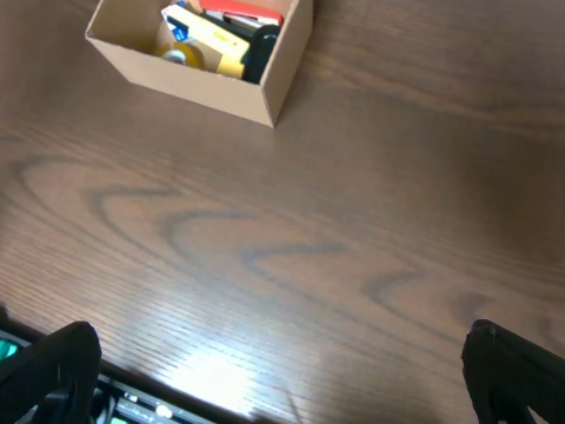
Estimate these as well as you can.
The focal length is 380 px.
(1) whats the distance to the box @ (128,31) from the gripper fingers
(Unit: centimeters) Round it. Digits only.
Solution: 44
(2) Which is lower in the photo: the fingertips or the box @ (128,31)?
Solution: the fingertips
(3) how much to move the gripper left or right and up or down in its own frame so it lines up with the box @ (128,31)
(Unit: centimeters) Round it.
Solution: 17 left and 8 up
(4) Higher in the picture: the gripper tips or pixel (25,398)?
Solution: the gripper tips
